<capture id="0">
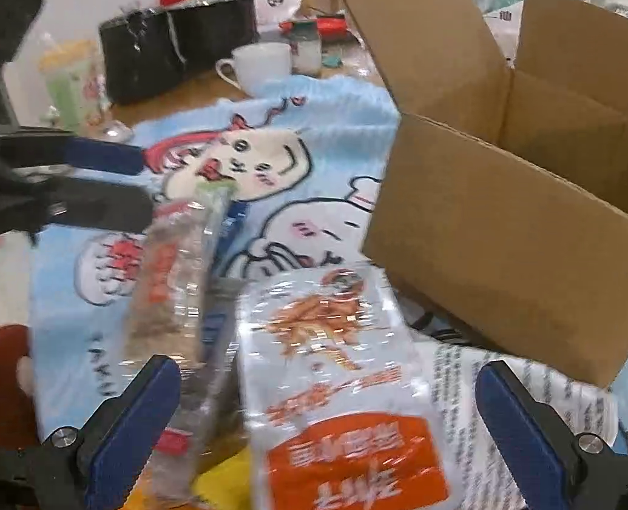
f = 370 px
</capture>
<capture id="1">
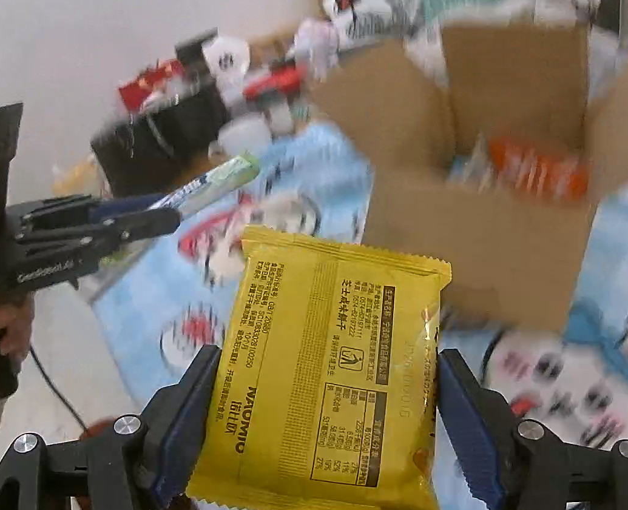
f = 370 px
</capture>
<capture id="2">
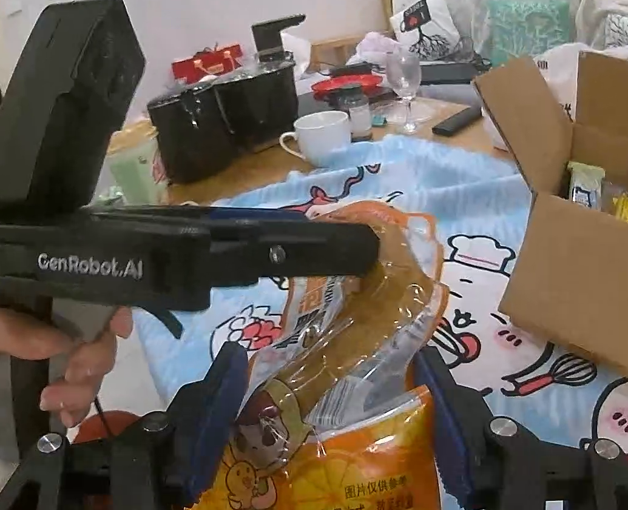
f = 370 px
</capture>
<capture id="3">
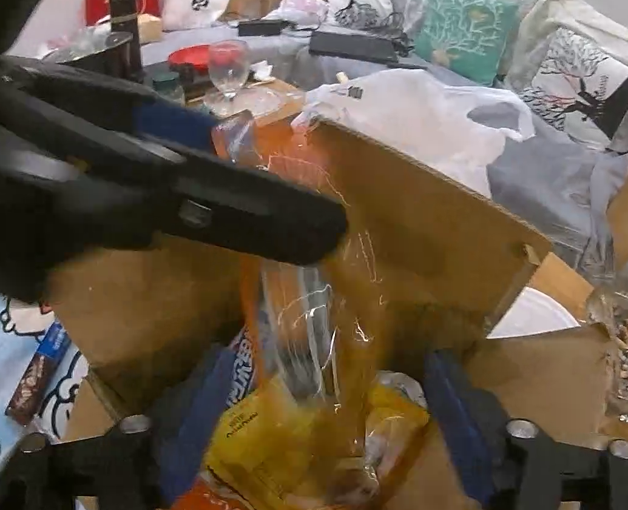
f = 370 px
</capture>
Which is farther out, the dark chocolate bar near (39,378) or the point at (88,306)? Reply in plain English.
Of the pair the dark chocolate bar near (39,378) and the point at (88,306), the one farther out is the dark chocolate bar near (39,378).
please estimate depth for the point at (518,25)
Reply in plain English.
In this image, the depth of the point at (518,25) is roughly 1081 mm.
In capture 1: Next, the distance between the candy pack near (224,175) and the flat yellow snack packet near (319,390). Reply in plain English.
Measured in 3D, the distance from the candy pack near (224,175) to the flat yellow snack packet near (319,390) is 195 mm.
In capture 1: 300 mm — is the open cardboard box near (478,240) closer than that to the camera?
yes
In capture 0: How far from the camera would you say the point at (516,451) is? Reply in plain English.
The distance between the camera and the point at (516,451) comes out to 75 mm.
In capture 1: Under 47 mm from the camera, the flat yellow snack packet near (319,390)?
no
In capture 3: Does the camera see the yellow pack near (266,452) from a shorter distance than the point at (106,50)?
yes
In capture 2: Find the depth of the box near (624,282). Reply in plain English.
The picture puts the box near (624,282) at a depth of 138 mm.
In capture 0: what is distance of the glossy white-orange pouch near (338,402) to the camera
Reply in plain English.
Relative to the camera, the glossy white-orange pouch near (338,402) sits at a depth of 126 mm.
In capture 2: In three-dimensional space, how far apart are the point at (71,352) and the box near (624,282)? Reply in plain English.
The real-world distance between the point at (71,352) and the box near (624,282) is approximately 262 mm.
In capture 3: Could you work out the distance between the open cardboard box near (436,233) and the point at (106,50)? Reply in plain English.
The actual distance between the open cardboard box near (436,233) and the point at (106,50) is close to 558 mm.
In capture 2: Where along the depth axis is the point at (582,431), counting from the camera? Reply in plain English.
The point at (582,431) lies at roughly 168 mm from the camera.
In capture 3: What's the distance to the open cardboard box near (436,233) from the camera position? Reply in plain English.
In camera coordinates, the open cardboard box near (436,233) has a depth of 171 mm.
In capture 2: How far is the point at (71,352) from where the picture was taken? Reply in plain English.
The camera sees the point at (71,352) at a depth of 134 mm.
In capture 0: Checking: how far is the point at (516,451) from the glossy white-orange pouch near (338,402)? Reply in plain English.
The direct distance between the point at (516,451) and the glossy white-orange pouch near (338,402) works out to 67 mm.
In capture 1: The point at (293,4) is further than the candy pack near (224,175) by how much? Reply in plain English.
Subtracting the depth of the candy pack near (224,175) from that of the point at (293,4) gives 1712 mm.
